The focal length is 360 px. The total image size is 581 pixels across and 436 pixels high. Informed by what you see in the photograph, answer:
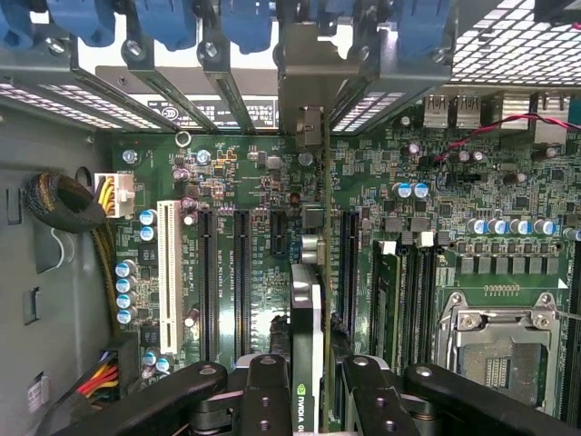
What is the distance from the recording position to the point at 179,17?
0.269 ft

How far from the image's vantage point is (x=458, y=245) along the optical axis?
0.212m

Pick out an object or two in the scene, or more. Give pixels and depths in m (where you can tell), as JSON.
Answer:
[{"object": "green motherboard", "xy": [245, 173], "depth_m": 0.206}, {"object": "blue slot clips", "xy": [245, 22], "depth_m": 0.083}, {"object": "CPU socket", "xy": [494, 350], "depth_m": 0.216}, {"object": "gpu", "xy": [309, 304]}]

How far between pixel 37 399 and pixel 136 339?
0.057 m

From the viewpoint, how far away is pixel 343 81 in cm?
10.2

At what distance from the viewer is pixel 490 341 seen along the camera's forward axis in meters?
0.215

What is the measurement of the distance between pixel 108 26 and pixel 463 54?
0.394 ft

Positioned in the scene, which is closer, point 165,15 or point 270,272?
point 165,15

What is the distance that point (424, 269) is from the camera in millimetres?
210

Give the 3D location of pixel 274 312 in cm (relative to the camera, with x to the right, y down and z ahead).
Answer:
(-0.9, 5.4, 21.3)

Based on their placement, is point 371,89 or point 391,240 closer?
point 371,89

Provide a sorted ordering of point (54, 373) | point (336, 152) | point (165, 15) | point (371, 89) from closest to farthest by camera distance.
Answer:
point (165, 15), point (371, 89), point (54, 373), point (336, 152)

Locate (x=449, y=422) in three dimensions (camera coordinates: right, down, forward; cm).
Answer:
(4.1, 5.1, 9.0)

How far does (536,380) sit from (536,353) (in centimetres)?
1.7

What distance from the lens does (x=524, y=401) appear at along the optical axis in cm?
22.1

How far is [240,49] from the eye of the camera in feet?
0.296

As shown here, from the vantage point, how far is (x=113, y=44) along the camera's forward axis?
0.093m

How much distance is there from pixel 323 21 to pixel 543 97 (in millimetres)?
145
